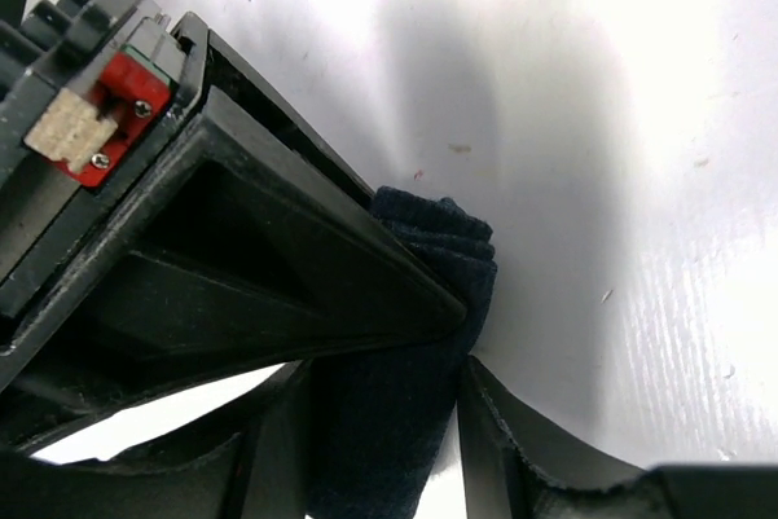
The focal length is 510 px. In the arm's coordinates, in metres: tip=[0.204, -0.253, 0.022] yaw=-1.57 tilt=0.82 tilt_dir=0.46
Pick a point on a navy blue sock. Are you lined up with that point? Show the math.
Navy blue sock: at (383, 403)
Spot straight below the gripper: (392, 363)
Offset right in the image: about 0.009 m
Offset up in the image: about -0.004 m
Image right, in the arm's axes = (cos(yaw), sin(yaw)) = (cos(-1.57), sin(-1.57)) = (0.001, -1.000)
Image up, in the arm's axes = (-sin(yaw), cos(yaw)) = (1.000, 0.001)
Move = offset right * image right + offset up * image up = 0.009 * (0.001, -1.000) + (-0.004) * (1.000, 0.001) = (-0.004, -0.009) m
New position = tip + move = (0.204, -0.253) + (-0.004, -0.009) = (0.200, -0.262) m
Length of the move = sqrt((-0.004)^2 + (-0.009)^2) = 0.010 m
Lined up (within 0.02 m)? 0.010 < 0.02, so yes
